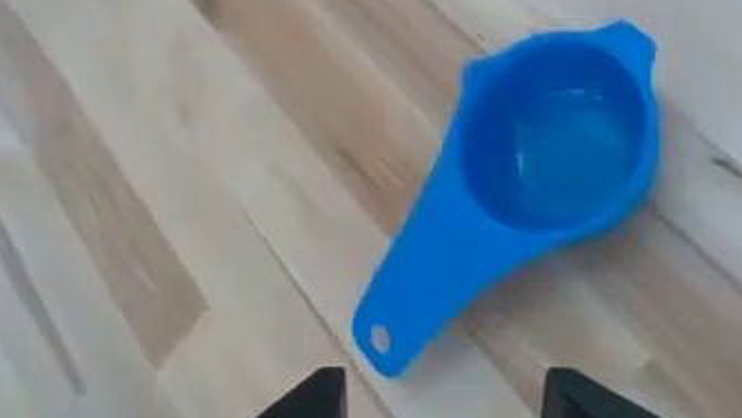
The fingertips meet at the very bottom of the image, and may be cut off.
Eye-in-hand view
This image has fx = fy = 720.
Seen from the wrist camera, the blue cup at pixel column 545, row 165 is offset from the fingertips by 4.7 centimetres right.
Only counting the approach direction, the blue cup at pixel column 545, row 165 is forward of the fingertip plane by 15.6 centimetres.
